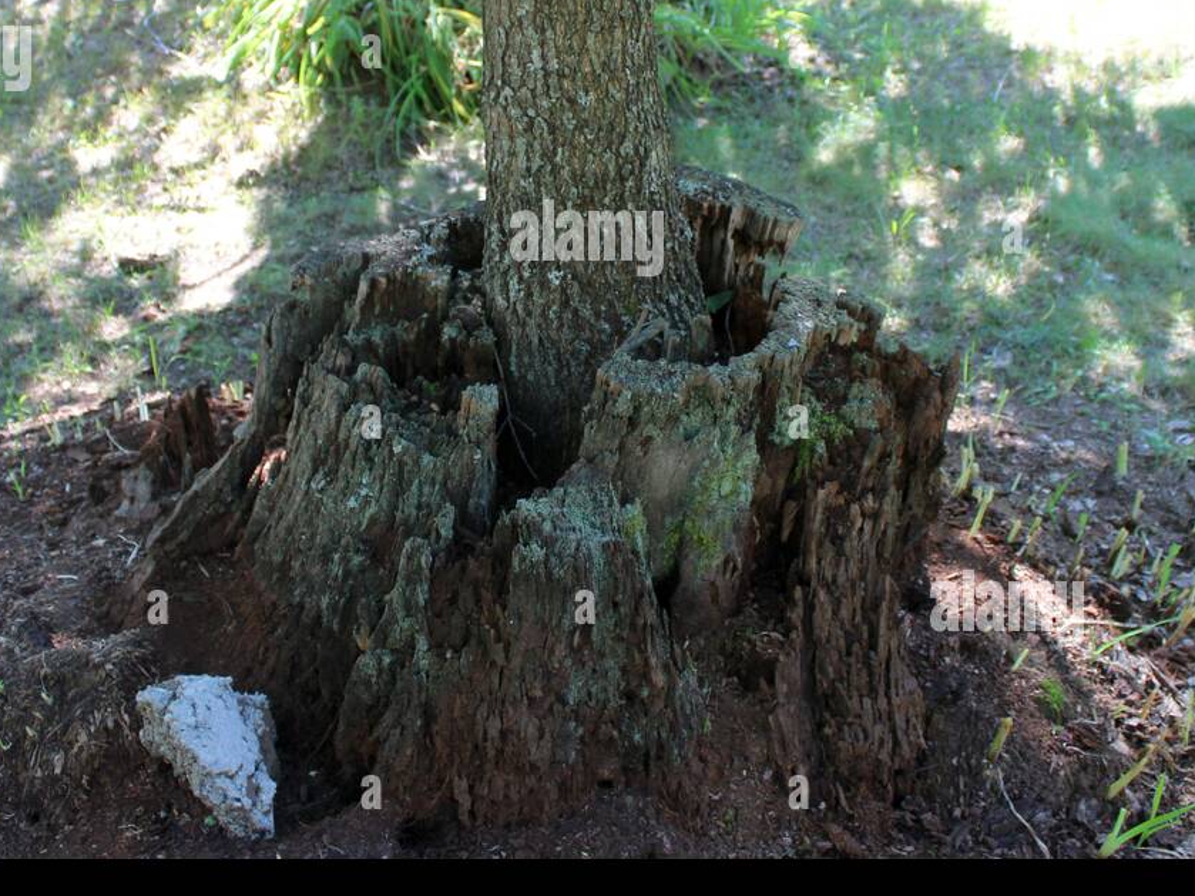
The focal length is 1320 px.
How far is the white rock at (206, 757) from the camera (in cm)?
268.6
